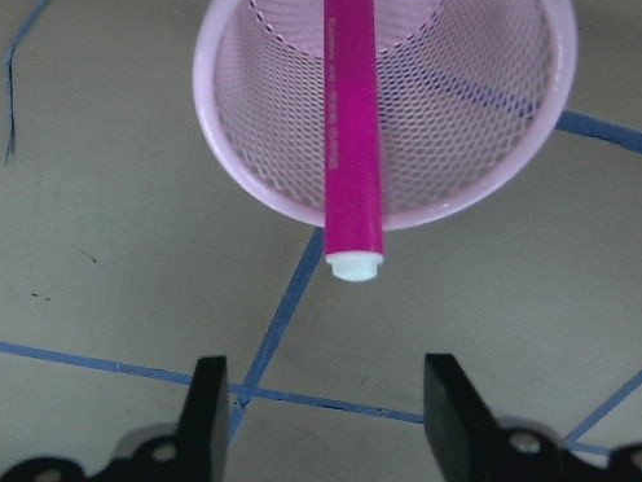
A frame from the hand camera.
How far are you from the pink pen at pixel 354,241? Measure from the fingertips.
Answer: 42 millimetres.
